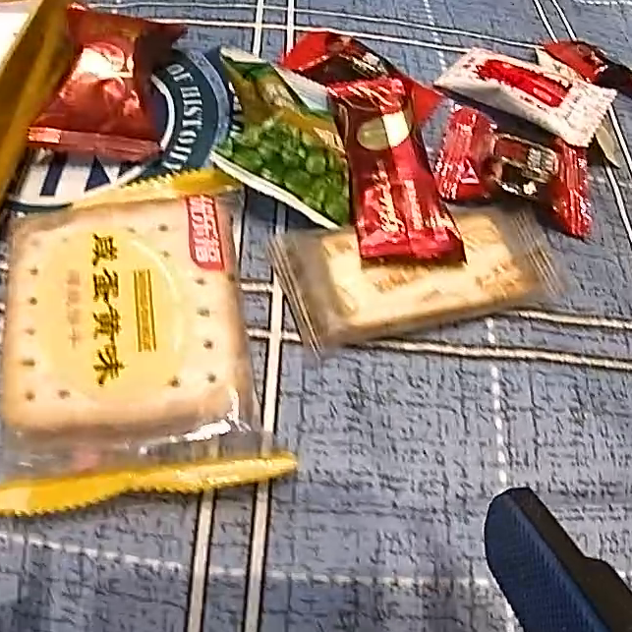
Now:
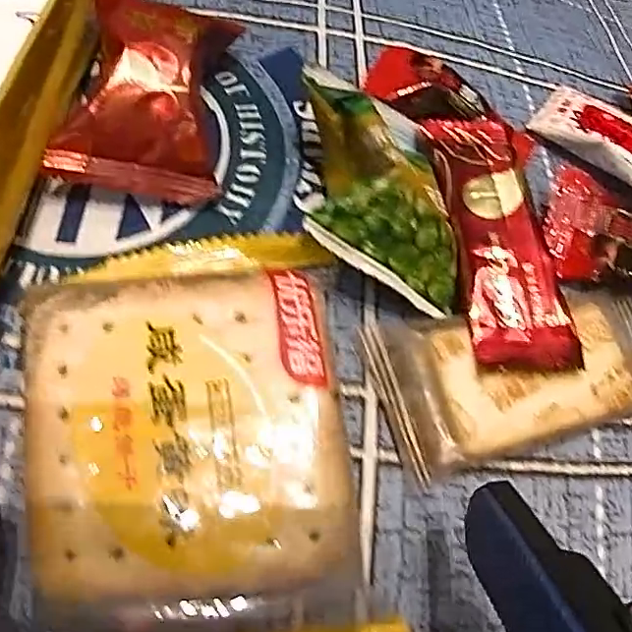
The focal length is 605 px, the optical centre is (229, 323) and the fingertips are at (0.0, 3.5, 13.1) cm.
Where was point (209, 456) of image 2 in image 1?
[133, 321]
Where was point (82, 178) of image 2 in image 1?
[57, 147]
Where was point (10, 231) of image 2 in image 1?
[2, 189]
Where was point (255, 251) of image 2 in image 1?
[180, 184]
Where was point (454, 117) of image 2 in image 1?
[357, 78]
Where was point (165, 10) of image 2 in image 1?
[116, 18]
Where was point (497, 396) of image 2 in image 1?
[380, 283]
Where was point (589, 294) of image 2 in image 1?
[480, 208]
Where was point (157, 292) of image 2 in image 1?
[103, 214]
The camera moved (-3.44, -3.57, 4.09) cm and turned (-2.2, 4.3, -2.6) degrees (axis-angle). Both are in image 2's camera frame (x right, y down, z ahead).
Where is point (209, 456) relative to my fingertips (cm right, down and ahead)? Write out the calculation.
In image 1: (133, 321)
Lens distortion: small
Without the rotation = (133, 321) rotated by (2.2, -4.3, 2.6) degrees = (86, 292)
Shift in y = 292 - 456 = -164 px
Pixels from centre = 292 - 323 = -31 px
Depth = (focal length · move down - pixels from centre · move ahead) / shift = (605 · (-3.57) - (-31) · 4.09) / (-164) = (-2159.85 - (-126.79)) / (-164) = -2033.06 / (-164) = 12.4 cm
Right of the camera = (x - centre x) · depth / focal length = (209 - 229) · 12.4 / 605 = -0.4 cm
Down from the camera = (y - centre y) · depth / focal length = (456 - 323) · 12.4 / 605 = 2.7 cm
Offset = (right, down, depth) - fingertips = (-0.4, 2.7, 12.4) - (0.0, 3.5, 13.1) = (-0.4, -0.8, -0.7) cm
Between the fingers? yes
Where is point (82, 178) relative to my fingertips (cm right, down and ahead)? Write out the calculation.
In image 1: (57, 147)
Lens distortion: too large to triangulate
Depth by eye ≈ 16.0 cm
Right of the camera ≈ -4.1 cm
Down from the camera ≈ -4.0 cm
Offset = (right, down, depth) - fingertips = (-4.1, -4.0, 16.0) - (0.0, 3.5, 13.1) = (-4.1, -7.5, 2.9) cm
Between the fingers? no
